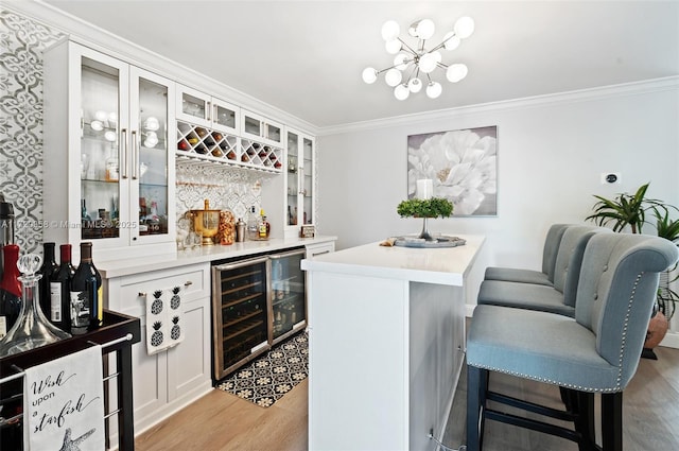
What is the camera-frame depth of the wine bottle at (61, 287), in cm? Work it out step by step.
Edges: (64, 243), (58, 327)
Actual size parallel to the image plane ~ 27.4 cm
Apparent size = sqrt((64 - 58)**2 + (327 - 243)**2) = 84 px
Focal length ~ 310 px
Depth = focal length * actual size / apparent size = 310 * 27.4 / 84 = 101.1 cm
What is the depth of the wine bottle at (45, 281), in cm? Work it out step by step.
Edges: (52, 242), (43, 312)
Actual size parallel to the image plane ~ 23.7 cm
Apparent size = sqrt((52 - 43)**2 + (312 - 242)**2) = 71 px
Depth = focal length * actual size / apparent size = 310 * 23.7 / 71 = 103.5 cm
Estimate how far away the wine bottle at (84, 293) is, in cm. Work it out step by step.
Edges: (86, 241), (86, 332)
Actual size parallel to the image plane ~ 30.2 cm
Apparent size = 332 - 241 = 91 px
Depth = focal length * actual size / apparent size = 310 * 30.2 / 91 = 102.9 cm
